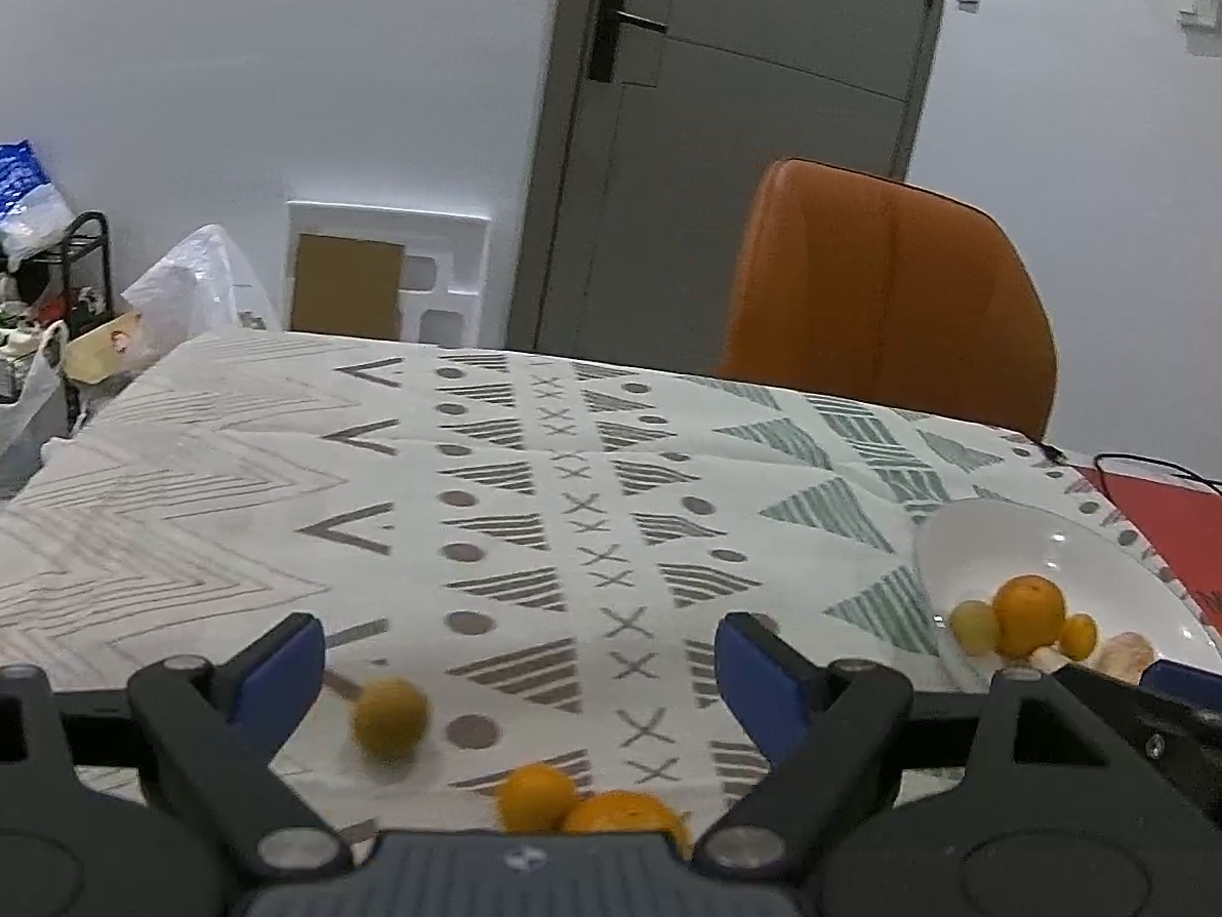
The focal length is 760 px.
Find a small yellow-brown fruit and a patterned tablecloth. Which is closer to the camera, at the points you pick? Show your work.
Small yellow-brown fruit: at (390, 716), depth ≈ 23.2 cm
Patterned tablecloth: at (531, 499), depth ≈ 38.2 cm
Comparison: 23.2 < 38.2
Closer to the camera: small yellow-brown fruit
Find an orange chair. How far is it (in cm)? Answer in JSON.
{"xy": [890, 293], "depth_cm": 79.8}
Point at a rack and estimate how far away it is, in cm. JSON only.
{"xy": [109, 262], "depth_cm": 164.0}
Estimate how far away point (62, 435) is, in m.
1.47
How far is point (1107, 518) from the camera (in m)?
0.43
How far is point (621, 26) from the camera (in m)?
1.45
